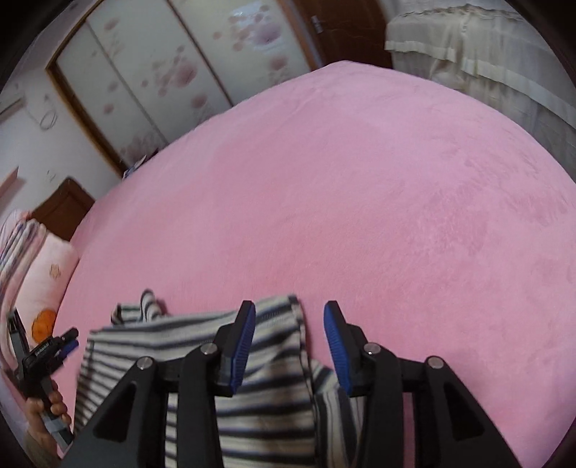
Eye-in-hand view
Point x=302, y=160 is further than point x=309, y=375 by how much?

Around 7.0 inches

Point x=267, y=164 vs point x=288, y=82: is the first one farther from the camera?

No

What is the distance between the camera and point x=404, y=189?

Around 7.8 inches

